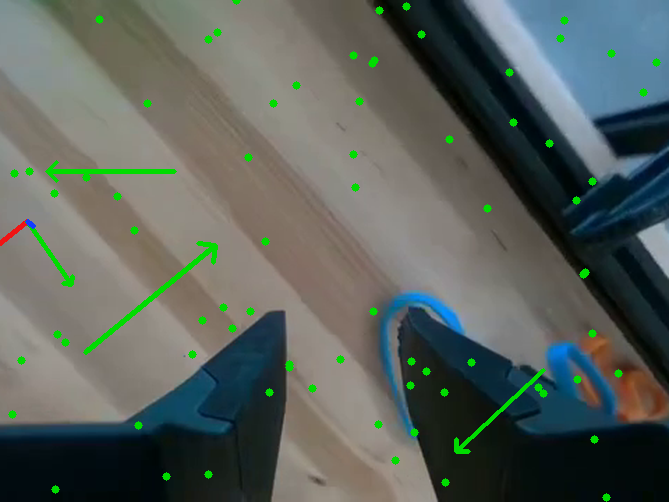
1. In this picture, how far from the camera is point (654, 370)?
about 20.6 centimeters
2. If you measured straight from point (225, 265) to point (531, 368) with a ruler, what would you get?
about 13.8 centimeters
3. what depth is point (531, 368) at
about 20.0 centimeters
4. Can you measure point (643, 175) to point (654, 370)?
about 9.2 centimeters
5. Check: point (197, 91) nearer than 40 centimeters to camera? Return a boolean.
true
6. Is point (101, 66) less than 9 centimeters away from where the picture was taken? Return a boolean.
false
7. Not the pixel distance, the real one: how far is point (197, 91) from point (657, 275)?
about 19.2 centimeters
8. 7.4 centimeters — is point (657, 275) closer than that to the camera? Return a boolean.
false
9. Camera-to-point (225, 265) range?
about 17.9 centimeters
